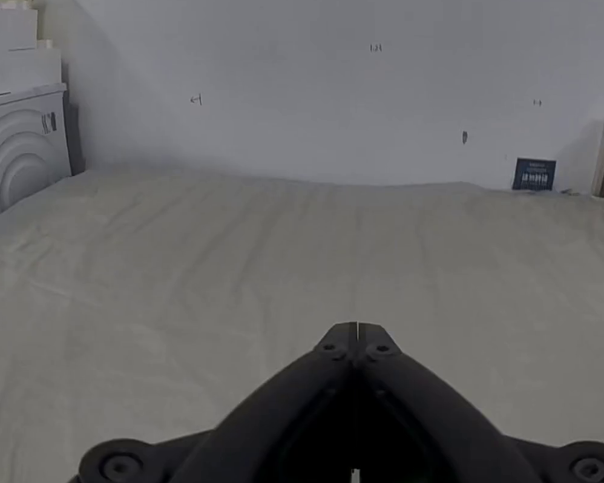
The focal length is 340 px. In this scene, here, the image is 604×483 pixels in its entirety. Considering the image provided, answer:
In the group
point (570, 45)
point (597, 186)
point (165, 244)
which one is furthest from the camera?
point (597, 186)

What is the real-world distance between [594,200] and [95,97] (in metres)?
1.979

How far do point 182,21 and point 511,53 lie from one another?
117.8cm

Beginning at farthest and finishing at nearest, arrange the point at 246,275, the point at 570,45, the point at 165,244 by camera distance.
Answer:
the point at 570,45 → the point at 165,244 → the point at 246,275

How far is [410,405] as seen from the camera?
0.071 meters

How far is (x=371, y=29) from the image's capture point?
93.6 cm

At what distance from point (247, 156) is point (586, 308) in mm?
1112

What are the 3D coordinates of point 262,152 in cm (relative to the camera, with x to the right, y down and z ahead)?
(-14.4, -31.3, 119.2)

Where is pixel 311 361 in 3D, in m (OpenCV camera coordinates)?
(0.002, 0.034, 0.093)

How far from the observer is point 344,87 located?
3.417ft

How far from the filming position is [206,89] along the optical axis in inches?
44.16

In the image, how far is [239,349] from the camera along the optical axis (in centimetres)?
47.5

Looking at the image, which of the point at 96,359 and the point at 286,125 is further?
the point at 286,125

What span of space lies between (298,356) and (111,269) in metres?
0.412

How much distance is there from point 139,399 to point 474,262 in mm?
634

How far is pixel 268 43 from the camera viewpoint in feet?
3.325

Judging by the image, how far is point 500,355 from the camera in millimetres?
431

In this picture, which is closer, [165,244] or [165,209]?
[165,244]

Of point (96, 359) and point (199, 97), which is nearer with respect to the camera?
point (96, 359)

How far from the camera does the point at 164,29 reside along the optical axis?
3.416 feet

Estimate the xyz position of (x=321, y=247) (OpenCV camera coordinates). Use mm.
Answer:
(40, 14, 725)

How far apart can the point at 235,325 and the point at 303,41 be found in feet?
3.004

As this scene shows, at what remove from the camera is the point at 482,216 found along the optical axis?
84.5 centimetres
